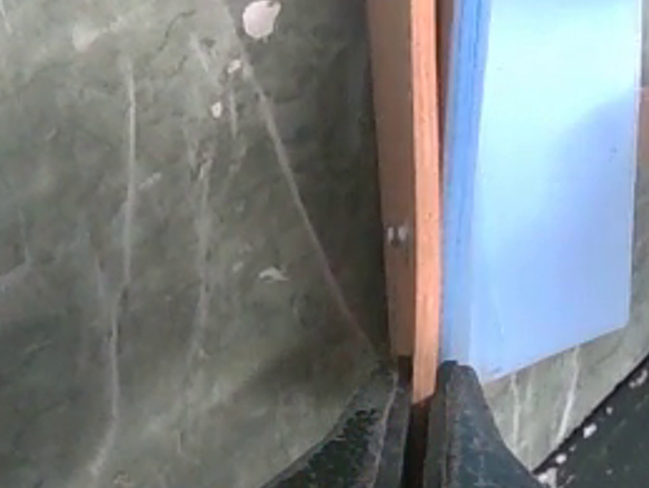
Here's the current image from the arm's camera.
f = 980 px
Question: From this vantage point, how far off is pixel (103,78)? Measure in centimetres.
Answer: 16.0 cm.

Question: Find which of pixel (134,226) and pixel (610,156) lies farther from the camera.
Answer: Pixel (610,156).

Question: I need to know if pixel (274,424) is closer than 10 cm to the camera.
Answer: No.

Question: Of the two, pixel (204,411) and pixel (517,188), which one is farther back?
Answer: Pixel (517,188).

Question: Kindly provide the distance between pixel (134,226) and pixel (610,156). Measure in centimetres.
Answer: 11.6 cm.

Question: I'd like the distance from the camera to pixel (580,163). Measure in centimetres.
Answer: 22.1 cm.

